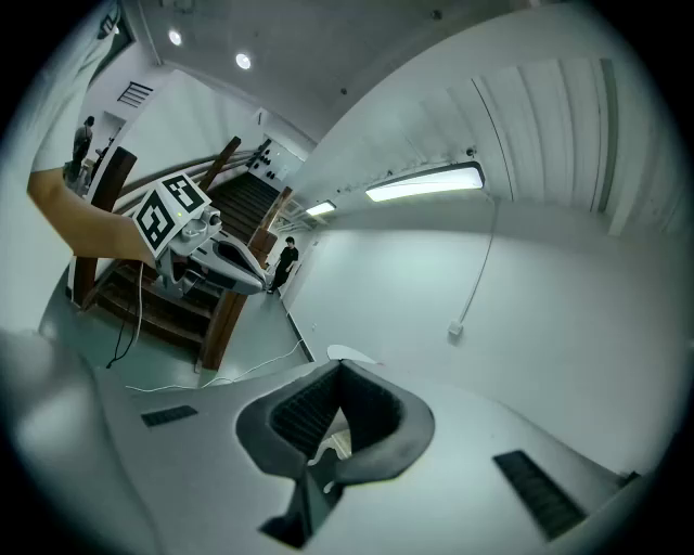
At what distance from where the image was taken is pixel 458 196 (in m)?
1.45

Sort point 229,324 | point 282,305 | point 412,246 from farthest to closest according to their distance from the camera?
point 282,305 → point 412,246 → point 229,324

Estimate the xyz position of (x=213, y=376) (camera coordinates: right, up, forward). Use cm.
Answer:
(-108.7, -81.0, 99.3)

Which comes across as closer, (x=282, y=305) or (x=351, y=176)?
(x=351, y=176)

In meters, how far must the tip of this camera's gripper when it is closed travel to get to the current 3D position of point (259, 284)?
0.18

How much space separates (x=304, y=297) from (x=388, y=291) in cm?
182.5

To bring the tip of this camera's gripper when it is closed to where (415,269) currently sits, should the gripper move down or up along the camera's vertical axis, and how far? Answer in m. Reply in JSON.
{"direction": "up", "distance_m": 0.133}

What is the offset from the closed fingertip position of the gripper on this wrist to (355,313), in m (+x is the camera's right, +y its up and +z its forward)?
(0.107, -0.374, 1.783)

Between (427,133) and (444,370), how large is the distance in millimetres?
1823

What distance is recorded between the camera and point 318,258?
3306 mm

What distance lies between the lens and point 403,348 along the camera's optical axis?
129.6 cm

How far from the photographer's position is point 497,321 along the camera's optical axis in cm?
86.9

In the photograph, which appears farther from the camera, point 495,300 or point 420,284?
point 420,284

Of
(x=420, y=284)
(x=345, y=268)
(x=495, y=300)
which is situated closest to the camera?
(x=495, y=300)

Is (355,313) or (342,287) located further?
(342,287)

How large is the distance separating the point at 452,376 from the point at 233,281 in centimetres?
134.4

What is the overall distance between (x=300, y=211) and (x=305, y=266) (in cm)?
136.7

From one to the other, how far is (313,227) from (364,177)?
2.72 meters

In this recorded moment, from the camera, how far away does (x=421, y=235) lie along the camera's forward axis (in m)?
1.68

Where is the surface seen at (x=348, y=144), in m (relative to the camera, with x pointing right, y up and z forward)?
(0.019, 1.206, 1.251)

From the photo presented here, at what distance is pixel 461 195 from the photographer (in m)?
1.41

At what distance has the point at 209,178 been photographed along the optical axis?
1.89m

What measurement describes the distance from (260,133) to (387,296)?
14.268ft

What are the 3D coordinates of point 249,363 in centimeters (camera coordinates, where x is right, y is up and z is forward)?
(-98.9, -88.5, 142.7)

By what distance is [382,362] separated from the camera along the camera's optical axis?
1.37m

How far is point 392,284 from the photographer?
1.69m

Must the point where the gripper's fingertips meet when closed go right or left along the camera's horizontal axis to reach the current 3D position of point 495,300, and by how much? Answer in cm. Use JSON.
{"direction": "right", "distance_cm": 106.7}
